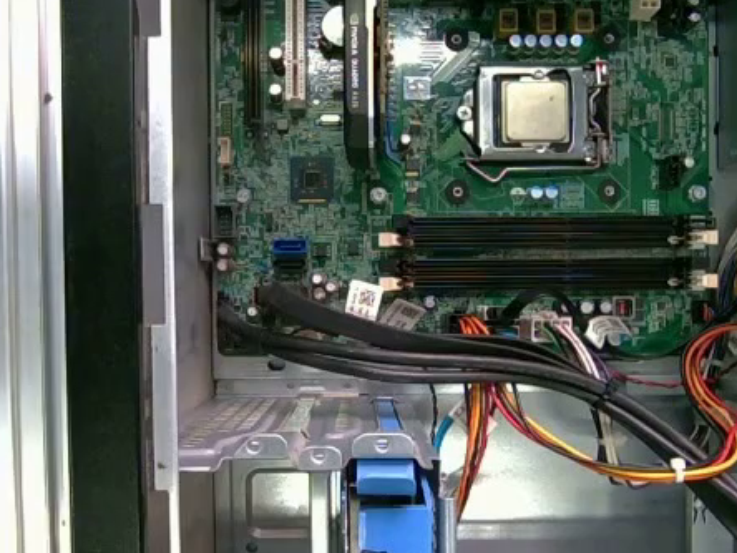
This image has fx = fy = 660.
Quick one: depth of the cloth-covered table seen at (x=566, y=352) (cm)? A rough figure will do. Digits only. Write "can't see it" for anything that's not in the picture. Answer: can't see it
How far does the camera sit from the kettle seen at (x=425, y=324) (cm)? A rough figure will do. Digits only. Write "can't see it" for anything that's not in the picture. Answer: can't see it
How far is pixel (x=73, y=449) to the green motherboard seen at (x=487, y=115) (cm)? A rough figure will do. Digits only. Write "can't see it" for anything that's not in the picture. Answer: 24
